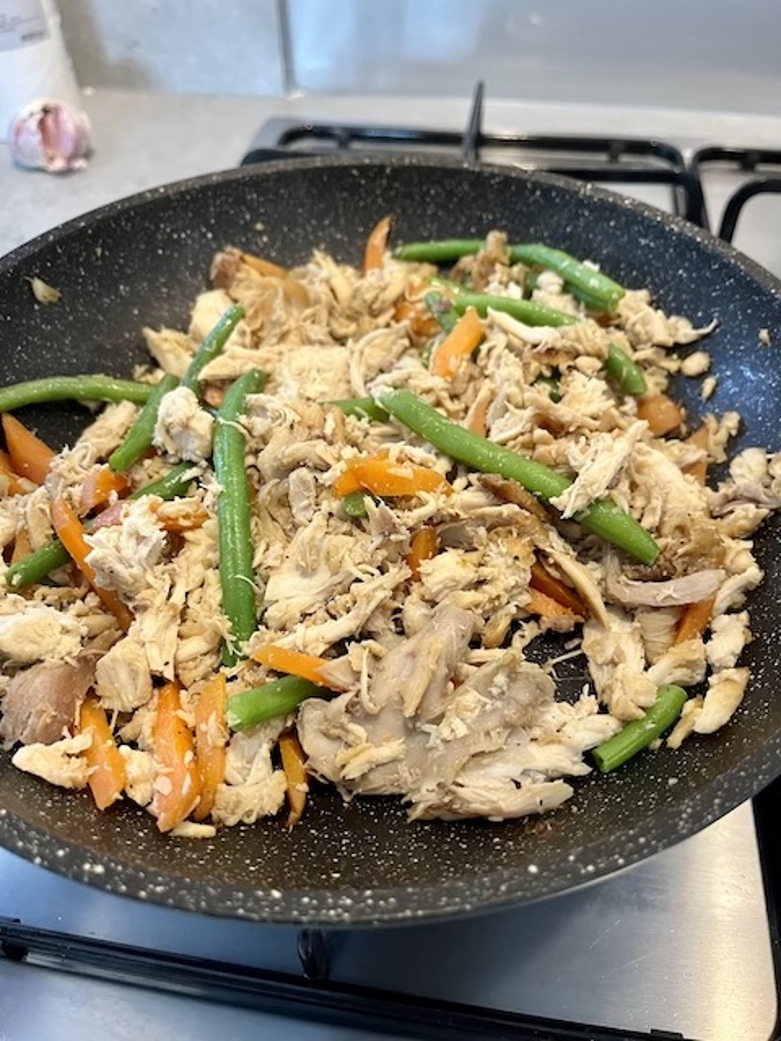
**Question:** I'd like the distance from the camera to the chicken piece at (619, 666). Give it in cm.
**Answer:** 43.5

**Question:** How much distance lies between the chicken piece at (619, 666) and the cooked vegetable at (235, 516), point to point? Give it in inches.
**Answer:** 5.0

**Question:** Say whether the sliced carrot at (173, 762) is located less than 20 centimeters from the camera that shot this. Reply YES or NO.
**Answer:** NO.

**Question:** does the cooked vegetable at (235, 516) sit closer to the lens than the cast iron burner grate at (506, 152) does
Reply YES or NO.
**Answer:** YES.

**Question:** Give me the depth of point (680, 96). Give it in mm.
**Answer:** 681

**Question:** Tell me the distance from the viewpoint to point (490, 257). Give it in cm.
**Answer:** 53.6

